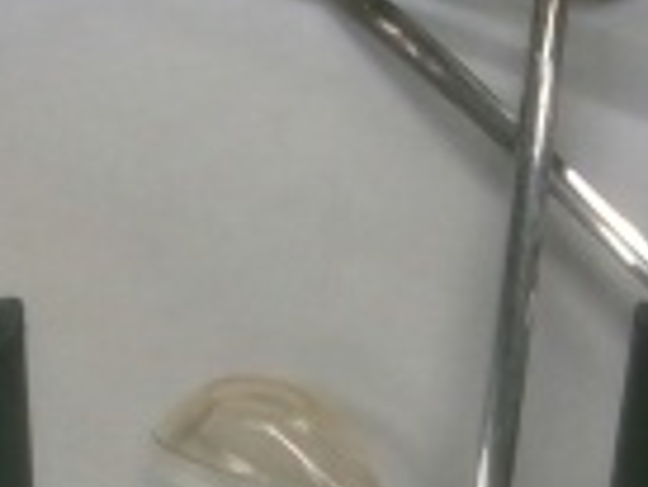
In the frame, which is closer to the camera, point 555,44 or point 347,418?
point 347,418

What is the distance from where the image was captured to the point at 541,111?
0.22 meters

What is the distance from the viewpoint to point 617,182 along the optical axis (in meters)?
0.21

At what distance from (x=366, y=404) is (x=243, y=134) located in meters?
0.07

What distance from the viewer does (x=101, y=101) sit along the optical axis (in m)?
0.24

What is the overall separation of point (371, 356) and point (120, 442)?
49 millimetres

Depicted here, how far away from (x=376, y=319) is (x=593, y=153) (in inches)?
2.21

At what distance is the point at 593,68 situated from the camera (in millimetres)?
224

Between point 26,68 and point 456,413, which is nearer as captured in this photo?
point 456,413

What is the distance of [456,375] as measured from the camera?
0.19 meters

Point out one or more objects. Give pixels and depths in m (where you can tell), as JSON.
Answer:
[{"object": "metal rod", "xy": [508, 347], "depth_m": 0.188}, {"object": "clear amber plastic spoon", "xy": [295, 451]}, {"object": "metal spoon", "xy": [484, 106], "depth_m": 0.218}]

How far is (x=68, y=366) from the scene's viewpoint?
199mm

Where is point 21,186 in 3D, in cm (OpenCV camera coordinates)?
(-6.9, -1.3, 22.8)

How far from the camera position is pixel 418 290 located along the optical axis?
0.20 metres

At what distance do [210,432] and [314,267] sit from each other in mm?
40

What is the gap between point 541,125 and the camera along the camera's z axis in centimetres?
21.4

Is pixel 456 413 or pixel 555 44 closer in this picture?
pixel 456 413

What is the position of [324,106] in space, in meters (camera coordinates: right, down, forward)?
(-0.001, -0.030, 0.229)
